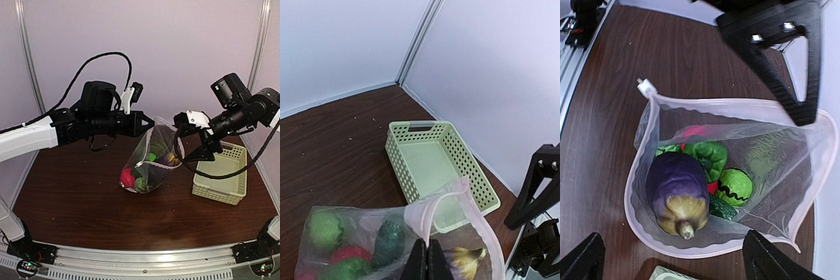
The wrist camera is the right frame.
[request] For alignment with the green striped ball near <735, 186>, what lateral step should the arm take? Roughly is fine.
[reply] That's 5 in to the right.
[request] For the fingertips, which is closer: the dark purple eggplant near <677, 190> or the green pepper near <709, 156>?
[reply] That would be the dark purple eggplant.
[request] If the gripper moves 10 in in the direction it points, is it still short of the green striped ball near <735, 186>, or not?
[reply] No.
